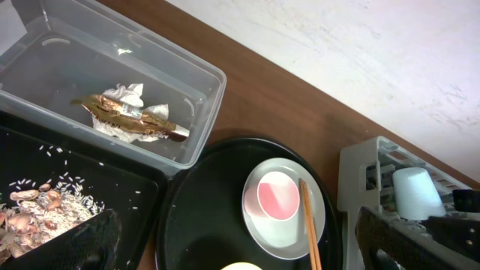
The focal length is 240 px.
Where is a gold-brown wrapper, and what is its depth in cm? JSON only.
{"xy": [114, 112], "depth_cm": 36.4}
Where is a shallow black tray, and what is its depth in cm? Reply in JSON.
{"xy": [205, 241], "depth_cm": 40.6}
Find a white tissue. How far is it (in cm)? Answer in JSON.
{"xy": [125, 94], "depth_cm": 38.0}
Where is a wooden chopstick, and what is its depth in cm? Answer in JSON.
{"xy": [312, 235], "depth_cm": 46.2}
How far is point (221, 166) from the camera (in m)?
0.46
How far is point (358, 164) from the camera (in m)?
0.55
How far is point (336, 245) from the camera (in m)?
0.50
